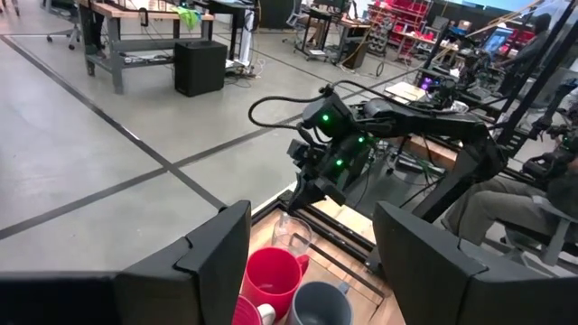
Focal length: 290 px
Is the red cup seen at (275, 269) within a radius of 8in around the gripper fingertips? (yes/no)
no

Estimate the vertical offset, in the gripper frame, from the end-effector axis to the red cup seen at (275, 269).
10.7in down

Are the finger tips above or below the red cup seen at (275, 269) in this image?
above

